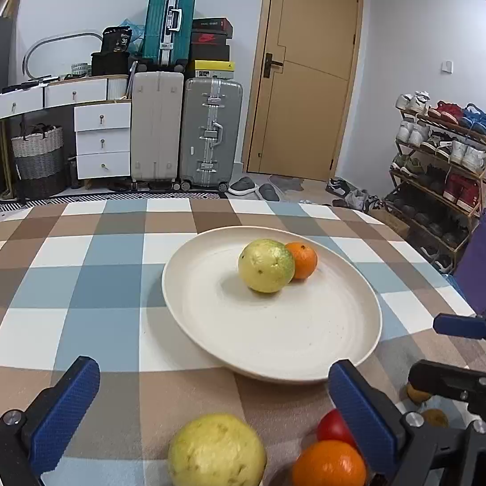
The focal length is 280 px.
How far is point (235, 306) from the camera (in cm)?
23.6
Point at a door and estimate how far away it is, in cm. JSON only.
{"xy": [304, 85], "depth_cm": 174.0}
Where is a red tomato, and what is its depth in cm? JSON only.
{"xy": [335, 426], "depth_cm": 13.1}
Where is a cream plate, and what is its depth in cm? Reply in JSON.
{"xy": [266, 339], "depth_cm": 20.9}
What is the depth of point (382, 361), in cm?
20.2
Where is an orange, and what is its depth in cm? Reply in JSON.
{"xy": [302, 260], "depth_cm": 25.5}
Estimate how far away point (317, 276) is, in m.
0.284
